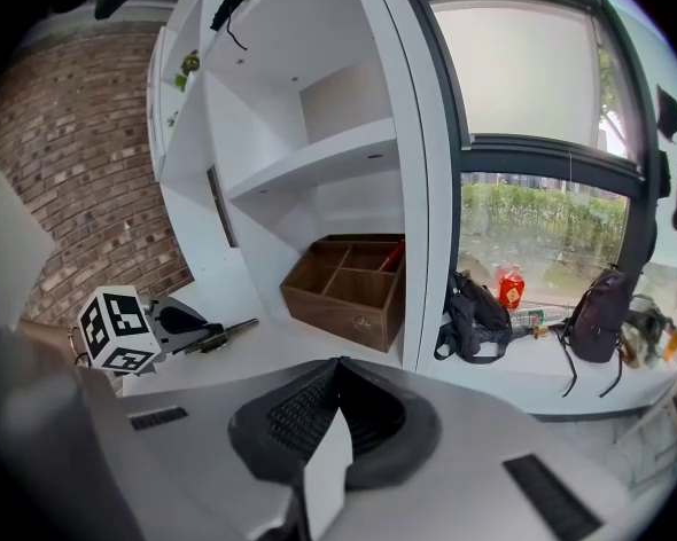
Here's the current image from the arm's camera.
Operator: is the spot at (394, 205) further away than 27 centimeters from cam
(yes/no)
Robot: Yes
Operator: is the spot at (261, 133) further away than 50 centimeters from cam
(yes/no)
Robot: No
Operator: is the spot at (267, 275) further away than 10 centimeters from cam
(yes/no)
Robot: Yes
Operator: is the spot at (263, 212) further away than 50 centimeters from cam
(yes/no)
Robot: No
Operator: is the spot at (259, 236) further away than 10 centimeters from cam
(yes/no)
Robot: Yes
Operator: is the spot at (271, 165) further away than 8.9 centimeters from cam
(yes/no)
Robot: Yes
